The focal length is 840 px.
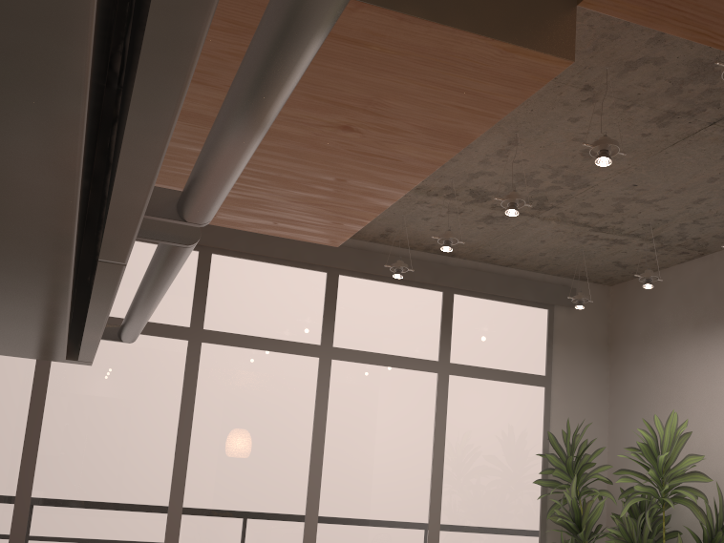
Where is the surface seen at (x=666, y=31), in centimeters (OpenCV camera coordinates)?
(90, -70, 253)

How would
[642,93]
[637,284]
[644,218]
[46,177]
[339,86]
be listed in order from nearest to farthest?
[46,177] → [339,86] → [642,93] → [644,218] → [637,284]

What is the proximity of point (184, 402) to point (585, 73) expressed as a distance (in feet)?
12.1

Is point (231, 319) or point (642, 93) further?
point (231, 319)

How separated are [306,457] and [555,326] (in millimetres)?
2530

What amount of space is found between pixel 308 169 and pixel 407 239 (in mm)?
3468

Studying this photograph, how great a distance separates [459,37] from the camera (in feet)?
7.64

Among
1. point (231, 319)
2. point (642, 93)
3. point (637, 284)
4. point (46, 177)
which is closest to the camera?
point (46, 177)

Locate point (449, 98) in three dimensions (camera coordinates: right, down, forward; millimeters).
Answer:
(274, -538, 2677)

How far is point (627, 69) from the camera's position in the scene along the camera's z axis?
3949 millimetres

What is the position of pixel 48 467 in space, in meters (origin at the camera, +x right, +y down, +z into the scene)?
(-2.16, 1.35, 5.75)

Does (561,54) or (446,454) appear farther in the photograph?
(446,454)

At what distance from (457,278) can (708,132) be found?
9.50 ft

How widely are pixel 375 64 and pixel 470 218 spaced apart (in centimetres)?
373

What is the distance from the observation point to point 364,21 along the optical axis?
2.29m

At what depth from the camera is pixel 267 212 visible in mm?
3912

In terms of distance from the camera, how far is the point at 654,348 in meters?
6.93

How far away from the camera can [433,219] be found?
626 cm

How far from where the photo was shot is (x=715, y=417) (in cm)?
613

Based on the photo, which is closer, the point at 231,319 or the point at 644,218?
the point at 644,218

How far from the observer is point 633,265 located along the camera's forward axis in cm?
698

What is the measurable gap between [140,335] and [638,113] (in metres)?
3.74

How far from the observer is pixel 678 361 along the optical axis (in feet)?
21.7
